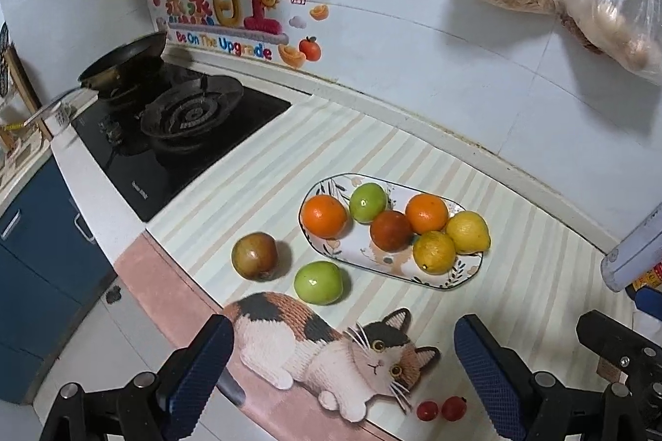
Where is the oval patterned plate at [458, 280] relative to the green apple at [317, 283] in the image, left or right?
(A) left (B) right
B
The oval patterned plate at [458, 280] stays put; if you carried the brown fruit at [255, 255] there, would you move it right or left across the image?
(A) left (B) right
B
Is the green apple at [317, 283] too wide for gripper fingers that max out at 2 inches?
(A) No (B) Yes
B
